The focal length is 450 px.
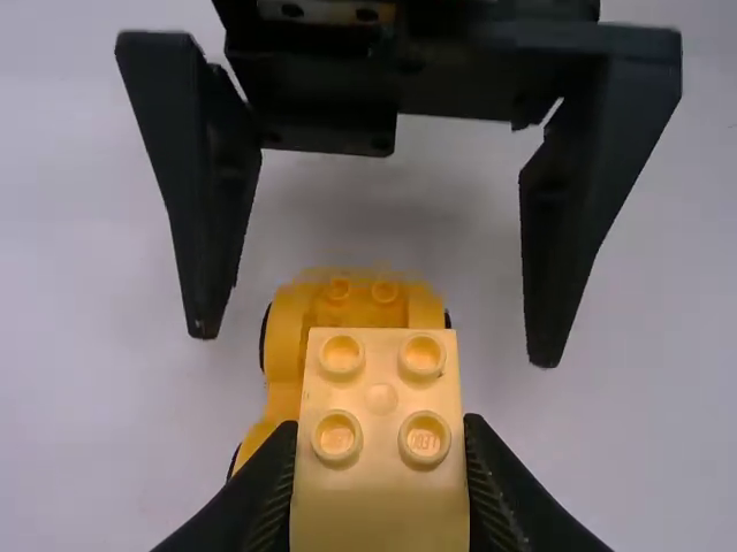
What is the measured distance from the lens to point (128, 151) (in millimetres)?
226

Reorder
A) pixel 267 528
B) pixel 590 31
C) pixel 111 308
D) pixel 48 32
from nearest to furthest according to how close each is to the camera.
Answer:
pixel 267 528 < pixel 590 31 < pixel 111 308 < pixel 48 32

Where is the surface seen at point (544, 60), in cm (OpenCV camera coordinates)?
(4.1, -5.5, 11.2)

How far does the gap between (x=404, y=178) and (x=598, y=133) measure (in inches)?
4.65

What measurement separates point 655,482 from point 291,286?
0.446 feet

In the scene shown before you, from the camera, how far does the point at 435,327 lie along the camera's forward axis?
0.437 ft

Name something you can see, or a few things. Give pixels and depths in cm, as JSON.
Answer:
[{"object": "light yellow two-by-two block", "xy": [380, 390], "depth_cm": 9.0}]

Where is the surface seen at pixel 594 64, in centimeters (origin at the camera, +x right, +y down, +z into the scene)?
(5.4, -5.4, 11.1)

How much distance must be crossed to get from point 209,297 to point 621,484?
142 millimetres

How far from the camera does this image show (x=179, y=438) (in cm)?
15.0

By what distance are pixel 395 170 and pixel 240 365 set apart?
11.8 centimetres

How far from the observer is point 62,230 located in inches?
7.77

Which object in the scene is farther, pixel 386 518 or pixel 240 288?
pixel 240 288

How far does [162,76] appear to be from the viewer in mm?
107

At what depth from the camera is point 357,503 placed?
79mm

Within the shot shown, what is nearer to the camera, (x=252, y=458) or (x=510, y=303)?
(x=252, y=458)

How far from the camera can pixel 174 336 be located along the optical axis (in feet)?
0.560

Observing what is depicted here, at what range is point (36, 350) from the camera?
0.547ft
